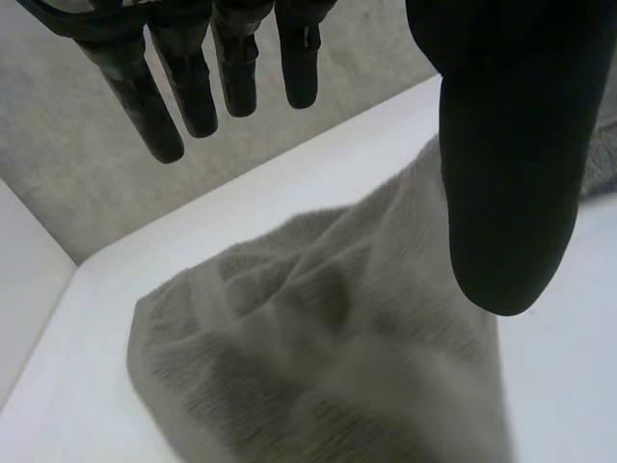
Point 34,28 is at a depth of 21.3 inches.
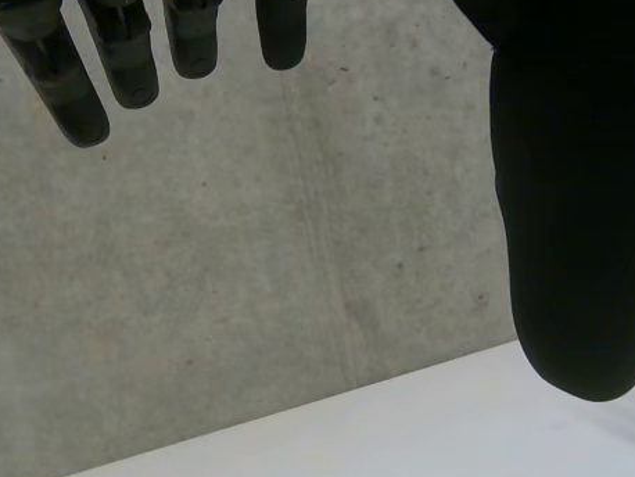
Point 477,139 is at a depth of 30.8 inches.
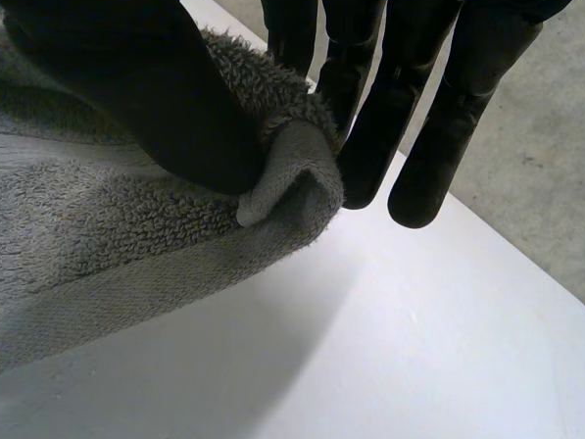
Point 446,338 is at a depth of 11.6 inches.
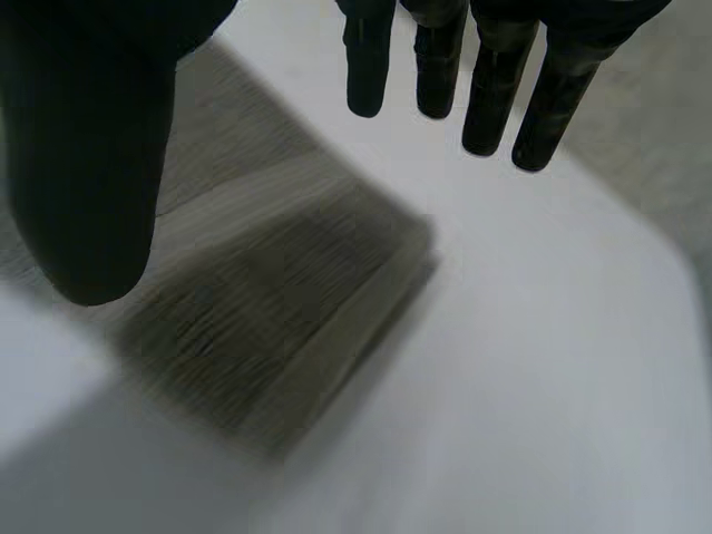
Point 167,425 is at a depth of 6.5 inches.
